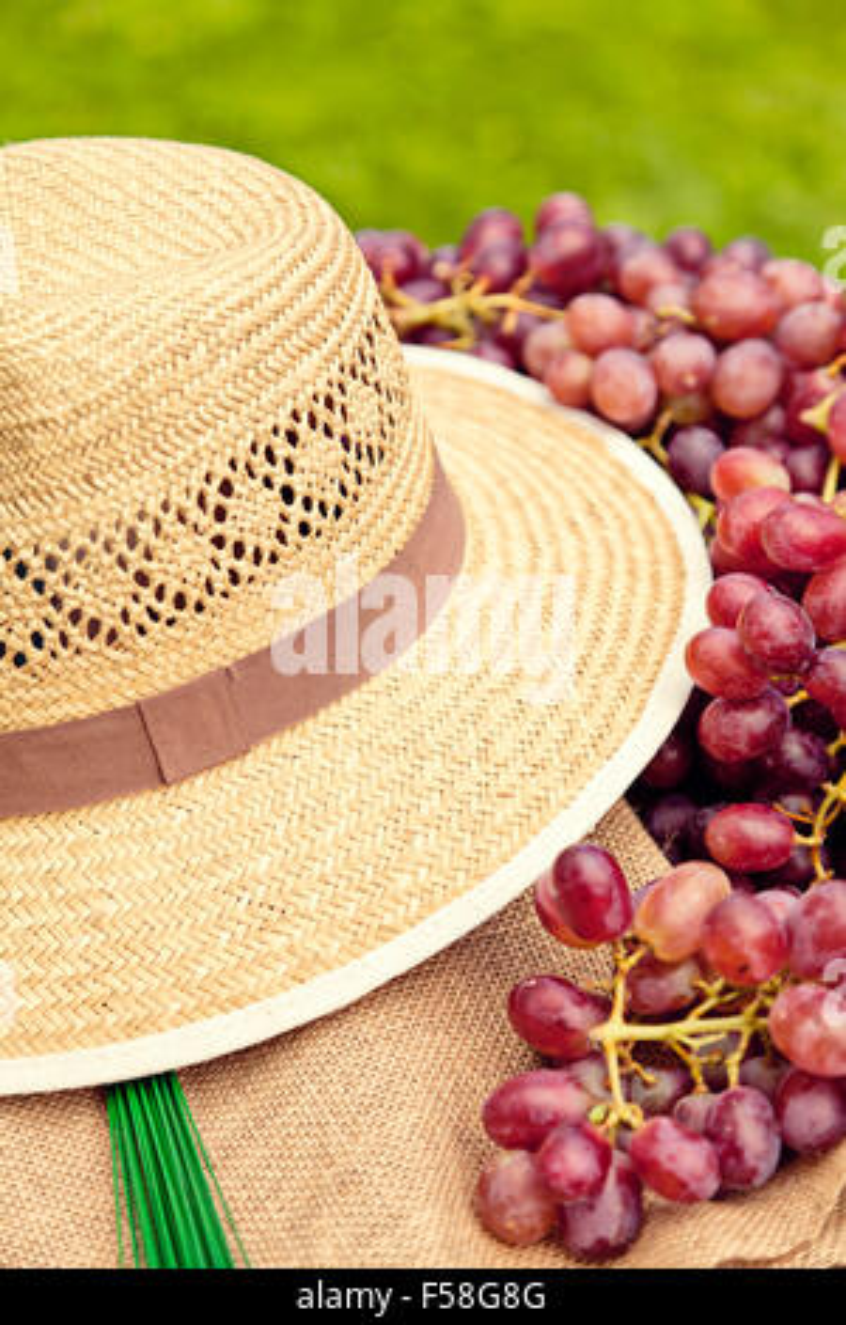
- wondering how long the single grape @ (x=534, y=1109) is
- 1.0 inches
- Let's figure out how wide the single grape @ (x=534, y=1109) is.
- 0.6 inches
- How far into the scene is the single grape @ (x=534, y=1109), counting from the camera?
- 21.3 inches
